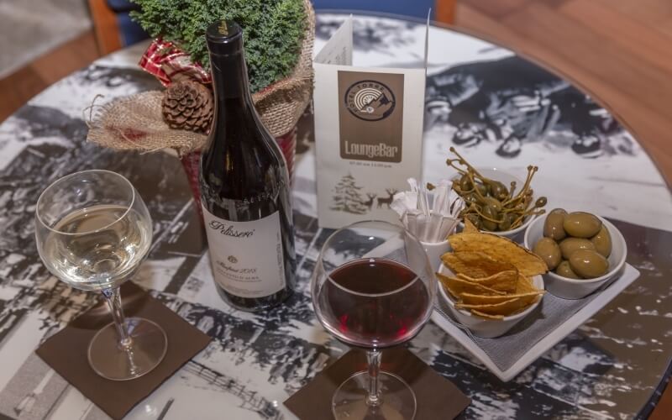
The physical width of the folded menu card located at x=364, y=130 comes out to 97 mm.
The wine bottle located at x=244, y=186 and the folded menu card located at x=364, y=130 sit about 148 mm from each other.
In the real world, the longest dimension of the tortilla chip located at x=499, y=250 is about 84 mm.
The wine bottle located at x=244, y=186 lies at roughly 961 mm from the camera.
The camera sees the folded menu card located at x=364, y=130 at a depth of 1054 mm.
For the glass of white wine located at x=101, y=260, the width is 83 mm.
